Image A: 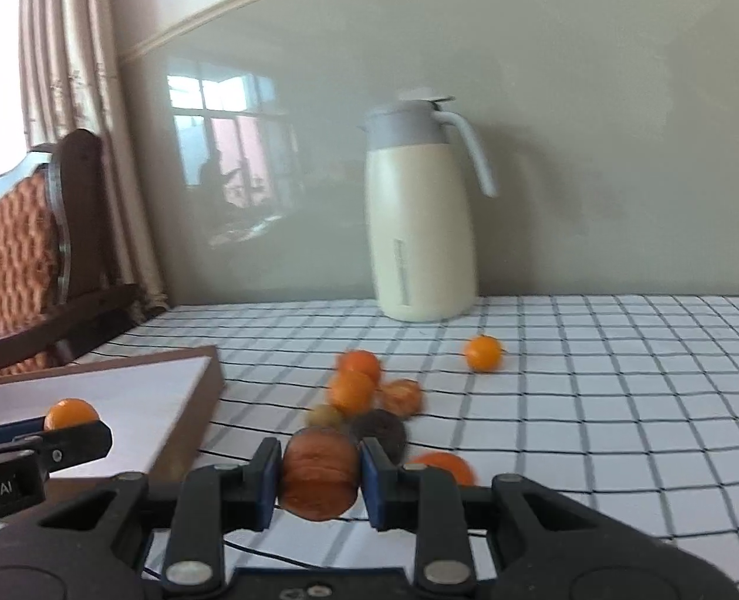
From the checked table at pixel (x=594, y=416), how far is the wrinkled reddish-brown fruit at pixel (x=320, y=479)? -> 10.5 in
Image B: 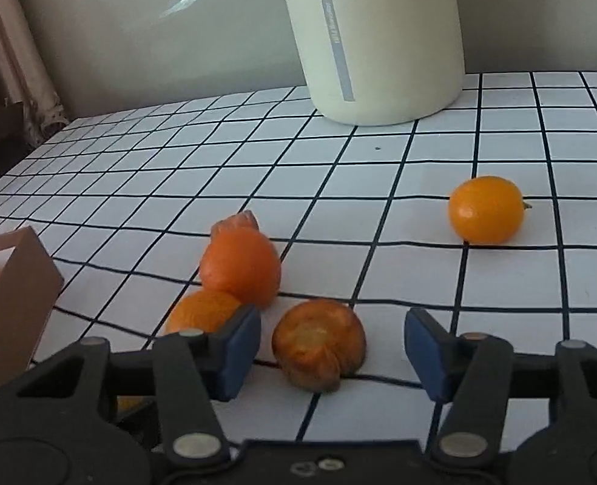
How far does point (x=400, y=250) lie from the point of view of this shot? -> 8.7 in
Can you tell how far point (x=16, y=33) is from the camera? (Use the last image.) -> 21.5 in
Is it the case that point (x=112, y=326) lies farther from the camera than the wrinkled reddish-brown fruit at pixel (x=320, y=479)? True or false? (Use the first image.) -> true
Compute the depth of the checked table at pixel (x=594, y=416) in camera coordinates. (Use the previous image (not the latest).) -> 11.6 in
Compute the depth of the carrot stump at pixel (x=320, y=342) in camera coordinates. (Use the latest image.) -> 6.4 in
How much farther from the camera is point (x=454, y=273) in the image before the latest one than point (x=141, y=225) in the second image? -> 8.6 in
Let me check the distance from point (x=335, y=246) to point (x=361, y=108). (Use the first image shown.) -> 8.8 in
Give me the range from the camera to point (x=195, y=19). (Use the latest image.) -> 18.8 in
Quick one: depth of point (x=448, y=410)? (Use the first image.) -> 13.2 in
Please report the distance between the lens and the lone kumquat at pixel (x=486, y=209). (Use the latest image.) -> 7.5 in
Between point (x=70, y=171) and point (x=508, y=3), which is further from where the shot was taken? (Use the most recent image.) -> point (x=70, y=171)
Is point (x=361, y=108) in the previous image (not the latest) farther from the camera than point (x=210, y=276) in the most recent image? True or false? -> true
